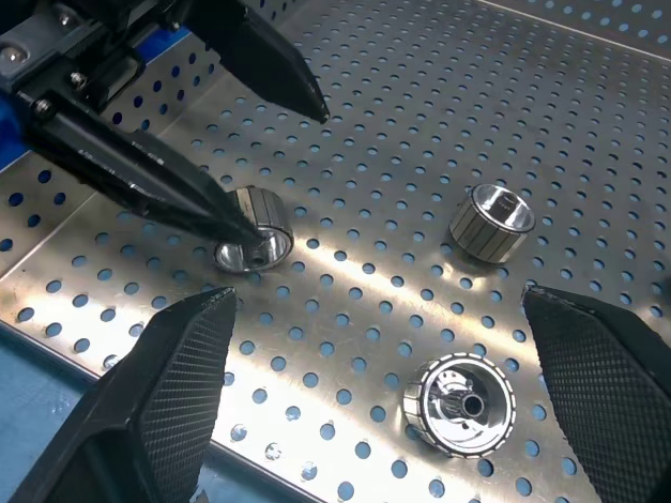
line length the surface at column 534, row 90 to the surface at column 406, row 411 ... 269mm
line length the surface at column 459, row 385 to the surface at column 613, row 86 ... 306mm
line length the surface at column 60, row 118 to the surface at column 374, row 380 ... 149mm
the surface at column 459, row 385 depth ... 169mm
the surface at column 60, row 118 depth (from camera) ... 126mm
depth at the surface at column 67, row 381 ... 163mm
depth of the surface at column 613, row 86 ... 338mm
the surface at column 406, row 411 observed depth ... 172mm
